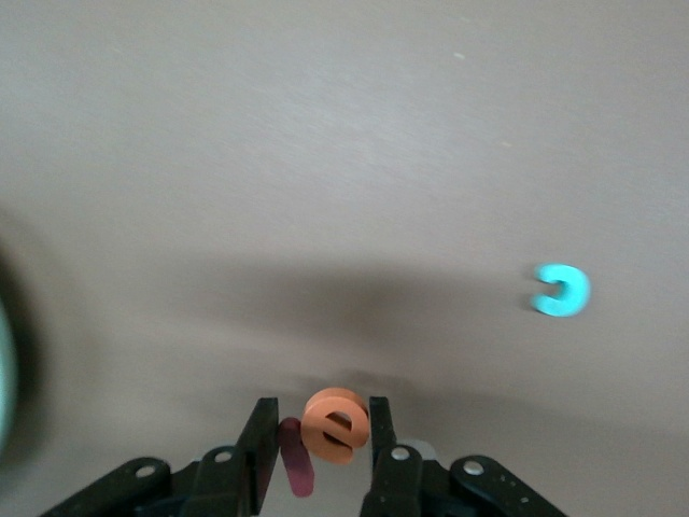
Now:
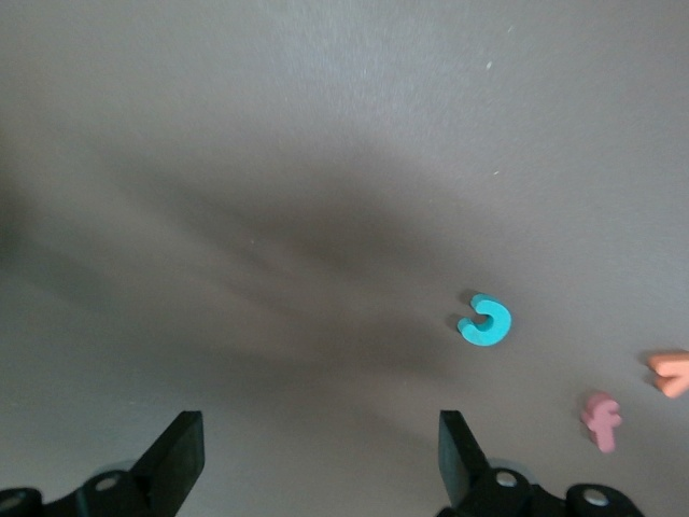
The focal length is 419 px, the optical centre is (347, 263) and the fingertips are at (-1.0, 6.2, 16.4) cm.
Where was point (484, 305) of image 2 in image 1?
[552, 272]
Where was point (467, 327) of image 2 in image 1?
[544, 302]
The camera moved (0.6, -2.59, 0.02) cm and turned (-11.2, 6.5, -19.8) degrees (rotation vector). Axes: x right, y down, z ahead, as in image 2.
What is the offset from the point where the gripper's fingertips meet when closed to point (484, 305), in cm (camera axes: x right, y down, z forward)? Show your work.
Match in image 1: (552, 272)
Lens distortion: small
Without the rotation = (552, 272) rotated by (11.2, -6.5, 19.8) degrees = (496, 251)
Shift in y = 251 - 305 = -54 px
Pixels from centre = 251 - 263 = -12 px
Depth = (focal length · move down - pixels from centre · move ahead) / shift = (419 · (-2.59) - (-12) · 0.02) / (-54) = (-1085.21 - (-0.24)) / (-54) = -1084.97 / (-54) = 20.1 cm
Right of the camera = (x - centre x) · depth / focal length = (484 - 347) · 20.1 / 419 = 6.6 cm
Down from the camera = (y - centre y) · depth / focal length = (305 - 263) · 20.1 / 419 = 2.0 cm
From the fingertips = (right, down, depth) - fingertips = (6.6, 2.0, 20.1) - (-1.0, 6.2, 16.4) = (7.6, -4.2, 3.7) cm
If I closed now, would that point be between the fingertips? no
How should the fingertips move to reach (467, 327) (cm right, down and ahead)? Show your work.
Match in image 1: (544, 302)
Lens distortion: small
Without the rotation = (544, 302) rotated by (11.2, -6.5, 19.8) degrees = (478, 275)
Shift in y = 275 - 327 = -52 px
Pixels from centre = 275 - 263 = 12 px
Depth = (focal length · move down - pixels from centre · move ahead) / shift = (419 · (-2.59) - 12 · 0.02) / (-52) = (-1085.21 - 0.24) / (-52) = -1085.45 / (-52) = 20.9 cm
Right of the camera = (x - centre x) · depth / focal length = (467 - 347) · 20.9 / 419 = 6.0 cm
Down from the camera = (y - centre y) · depth / focal length = (327 - 263) · 20.9 / 419 = 3.2 cm
From the fingertips = (right, down, depth) - fingertips = (6.0, 3.2, 20.9) - (-1.0, 6.2, 16.4) = (7.0, -3.0, 4.5) cm
If I closed now, would that point be between the fingertips? no
